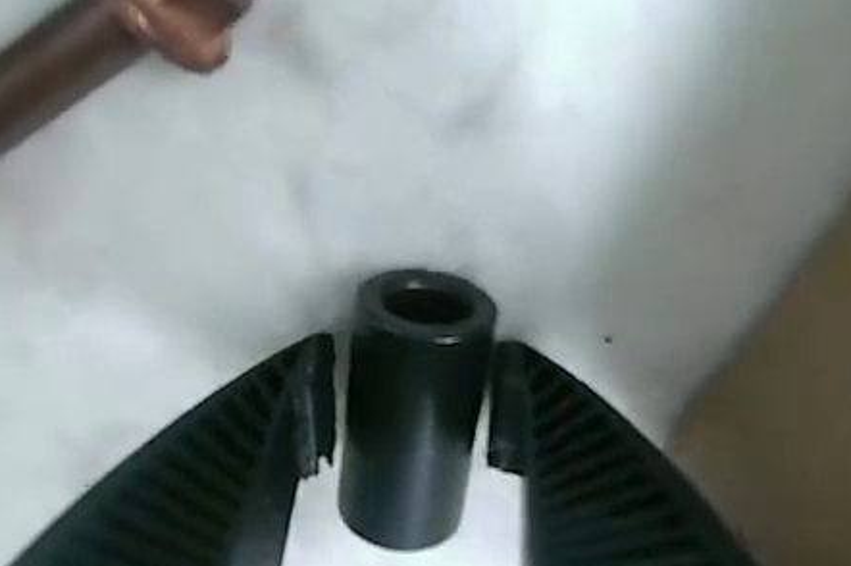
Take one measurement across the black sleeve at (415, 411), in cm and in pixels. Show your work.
Real size ≈ 4.6 cm
Edge pixels: (406, 549), (426, 271)
Size in pixels = sqrt((426 - 406)^2 + (549 - 271)^2) = 279 px
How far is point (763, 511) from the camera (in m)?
0.127
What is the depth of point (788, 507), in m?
0.123
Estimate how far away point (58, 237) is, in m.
0.155
